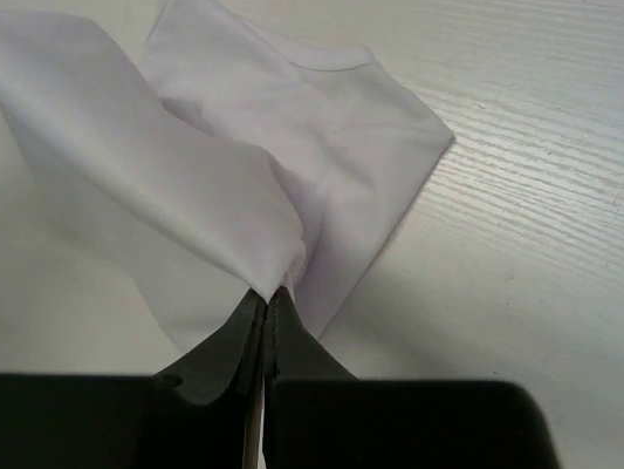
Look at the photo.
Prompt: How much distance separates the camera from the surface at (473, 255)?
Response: Approx. 25.5 centimetres

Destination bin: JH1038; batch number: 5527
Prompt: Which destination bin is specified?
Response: Bin JH1038

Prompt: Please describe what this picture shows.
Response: A dark two-fingered gripper is pinching a piece of white fabric, which appears to be a garment, above a pale surface with a wood-grain texture.

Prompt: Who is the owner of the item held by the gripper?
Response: The owner cannot be determined from the photo.

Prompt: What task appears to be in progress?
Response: The gripper appears to be lifting or folding a piece of white fabric.

